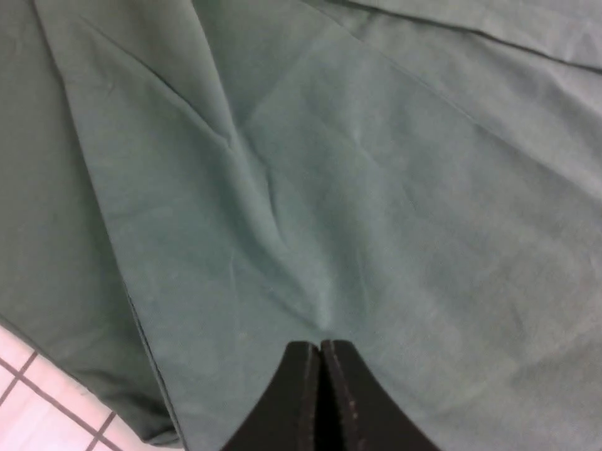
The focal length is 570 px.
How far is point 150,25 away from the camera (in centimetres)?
31.8

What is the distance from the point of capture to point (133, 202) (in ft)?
0.926

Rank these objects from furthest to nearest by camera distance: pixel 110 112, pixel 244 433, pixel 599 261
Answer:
1. pixel 110 112
2. pixel 599 261
3. pixel 244 433

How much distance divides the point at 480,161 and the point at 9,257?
23.3cm

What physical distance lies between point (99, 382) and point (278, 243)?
10.1 cm

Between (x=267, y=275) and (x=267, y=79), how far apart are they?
0.107m

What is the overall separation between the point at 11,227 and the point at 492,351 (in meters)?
0.235

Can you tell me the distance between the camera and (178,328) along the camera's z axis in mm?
259

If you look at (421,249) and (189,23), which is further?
(189,23)

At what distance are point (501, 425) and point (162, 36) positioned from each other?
25.8cm

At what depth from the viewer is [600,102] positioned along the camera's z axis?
11.05 inches

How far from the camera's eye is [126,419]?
24.7 centimetres

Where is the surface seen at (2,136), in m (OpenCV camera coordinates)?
(-0.157, -0.047, 0.302)

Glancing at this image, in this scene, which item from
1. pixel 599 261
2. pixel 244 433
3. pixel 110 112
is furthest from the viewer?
pixel 110 112

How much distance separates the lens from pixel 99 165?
0.291 m

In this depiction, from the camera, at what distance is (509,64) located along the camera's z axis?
0.291 metres

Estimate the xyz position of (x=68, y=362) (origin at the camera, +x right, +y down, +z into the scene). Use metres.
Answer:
(-0.106, 0.062, 0.258)

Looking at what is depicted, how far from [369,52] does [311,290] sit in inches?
5.18

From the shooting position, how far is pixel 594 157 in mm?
272

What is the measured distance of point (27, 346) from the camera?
26.2 centimetres

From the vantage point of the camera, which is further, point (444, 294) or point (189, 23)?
point (189, 23)

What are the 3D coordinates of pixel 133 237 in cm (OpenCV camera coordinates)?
(-8.1, 0.6, 27.6)
